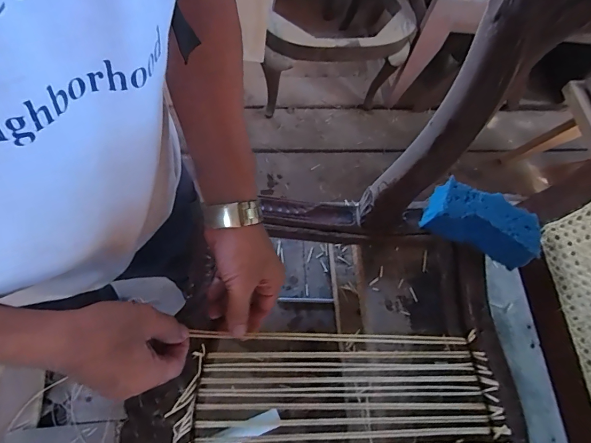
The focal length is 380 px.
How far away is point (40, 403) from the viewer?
114.1cm

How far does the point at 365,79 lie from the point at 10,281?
5.609 ft

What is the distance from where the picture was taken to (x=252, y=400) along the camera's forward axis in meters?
0.447

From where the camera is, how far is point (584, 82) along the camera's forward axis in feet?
4.199

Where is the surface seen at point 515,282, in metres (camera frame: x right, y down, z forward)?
(0.349, 0.096, 0.629)

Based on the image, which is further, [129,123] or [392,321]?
[392,321]

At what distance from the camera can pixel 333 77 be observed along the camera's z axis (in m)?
1.761

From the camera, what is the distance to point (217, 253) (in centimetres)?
38.3

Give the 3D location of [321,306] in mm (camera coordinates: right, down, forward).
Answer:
(39, 129, 592)

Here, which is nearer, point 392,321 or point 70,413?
point 392,321

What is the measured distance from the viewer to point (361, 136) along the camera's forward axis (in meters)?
1.608

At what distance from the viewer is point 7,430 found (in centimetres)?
107.9

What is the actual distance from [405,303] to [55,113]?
462 mm

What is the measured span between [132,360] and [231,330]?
112mm

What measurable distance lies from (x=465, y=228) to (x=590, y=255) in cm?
14.6

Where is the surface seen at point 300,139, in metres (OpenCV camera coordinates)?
(0.021, -0.343, 1.581)

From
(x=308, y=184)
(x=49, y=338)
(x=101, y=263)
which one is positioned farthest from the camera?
(x=308, y=184)

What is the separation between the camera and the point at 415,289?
53.6 cm

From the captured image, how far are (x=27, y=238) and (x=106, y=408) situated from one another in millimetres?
1107

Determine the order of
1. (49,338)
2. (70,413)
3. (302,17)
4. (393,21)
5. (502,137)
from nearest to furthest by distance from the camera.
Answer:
(49,338)
(70,413)
(393,21)
(502,137)
(302,17)

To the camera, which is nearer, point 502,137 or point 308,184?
point 308,184

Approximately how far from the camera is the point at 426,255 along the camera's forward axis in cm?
55.7

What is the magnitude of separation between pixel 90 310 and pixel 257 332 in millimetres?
178
